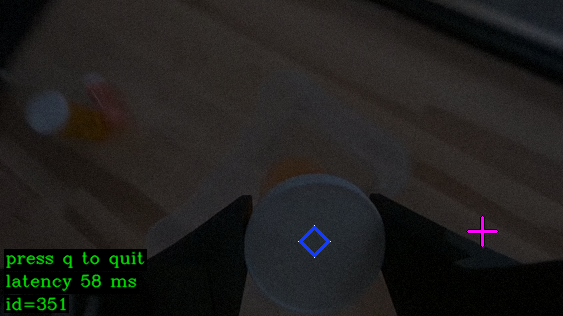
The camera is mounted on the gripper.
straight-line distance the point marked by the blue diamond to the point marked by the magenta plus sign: 24.2 centimeters
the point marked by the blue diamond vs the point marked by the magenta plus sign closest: the point marked by the blue diamond
